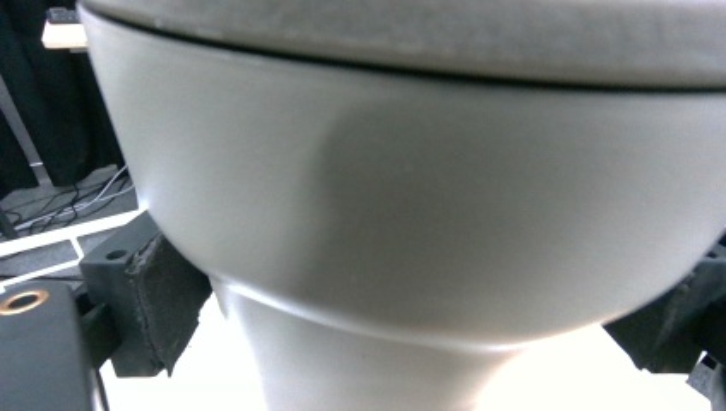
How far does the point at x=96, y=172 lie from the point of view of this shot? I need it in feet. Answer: 5.8 feet
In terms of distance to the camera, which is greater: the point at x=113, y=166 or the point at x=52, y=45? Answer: the point at x=113, y=166
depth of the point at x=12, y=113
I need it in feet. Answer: 4.9 feet
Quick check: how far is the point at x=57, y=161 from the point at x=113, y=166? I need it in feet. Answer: 0.7 feet
